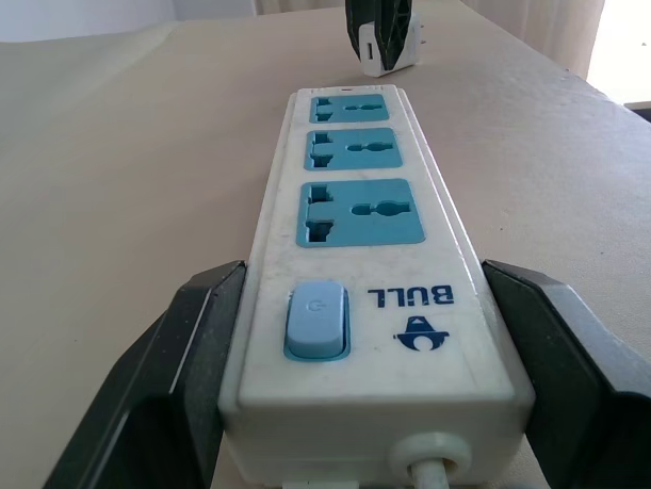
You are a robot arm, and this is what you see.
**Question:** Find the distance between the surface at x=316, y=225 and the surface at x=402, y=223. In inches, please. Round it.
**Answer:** 1 inch

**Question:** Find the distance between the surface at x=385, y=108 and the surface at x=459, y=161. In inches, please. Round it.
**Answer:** 2 inches

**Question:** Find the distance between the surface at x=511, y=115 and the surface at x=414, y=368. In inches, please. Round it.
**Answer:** 9 inches

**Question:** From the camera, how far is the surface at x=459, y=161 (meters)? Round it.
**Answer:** 0.21 meters

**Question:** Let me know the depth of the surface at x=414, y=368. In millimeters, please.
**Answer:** 74 millimeters

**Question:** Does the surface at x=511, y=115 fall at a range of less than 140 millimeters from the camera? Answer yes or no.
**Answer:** no

